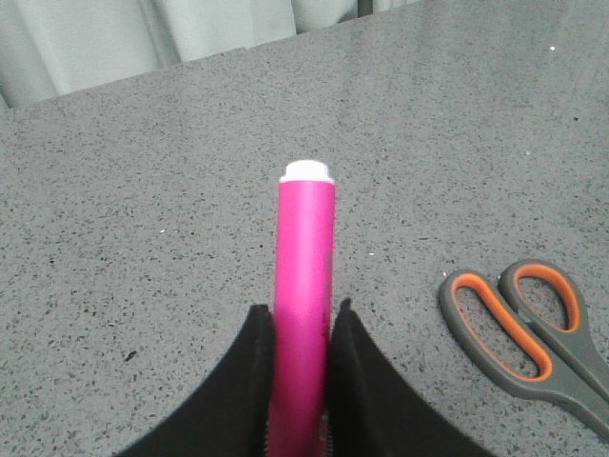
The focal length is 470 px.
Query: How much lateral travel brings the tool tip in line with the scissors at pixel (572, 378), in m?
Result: right: 0.128 meters
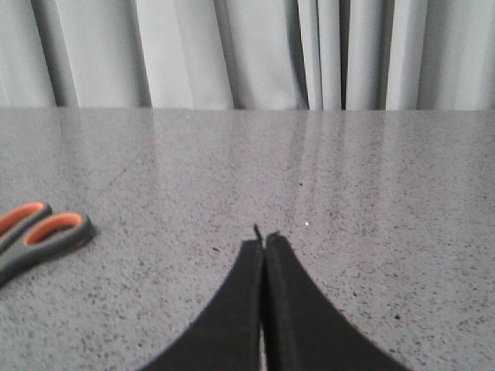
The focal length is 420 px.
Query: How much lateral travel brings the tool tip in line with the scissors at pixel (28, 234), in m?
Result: left: 0.168 meters
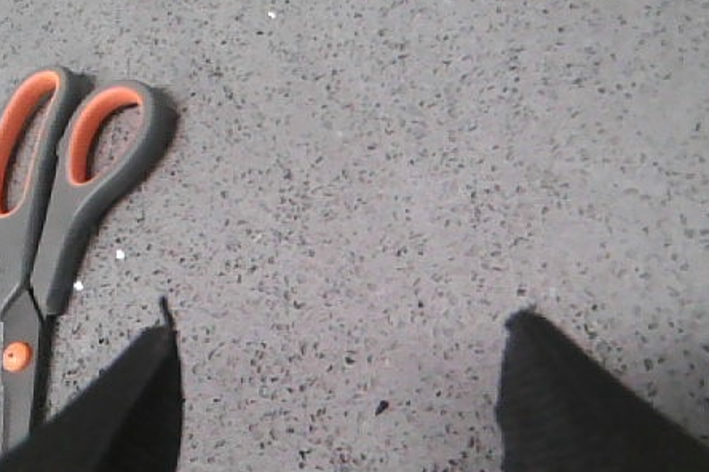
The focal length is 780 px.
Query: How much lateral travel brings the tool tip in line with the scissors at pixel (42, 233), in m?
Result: left: 0.112 meters
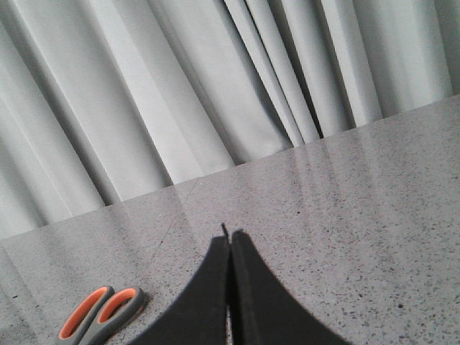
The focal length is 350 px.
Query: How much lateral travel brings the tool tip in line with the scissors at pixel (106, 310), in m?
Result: left: 0.117 meters
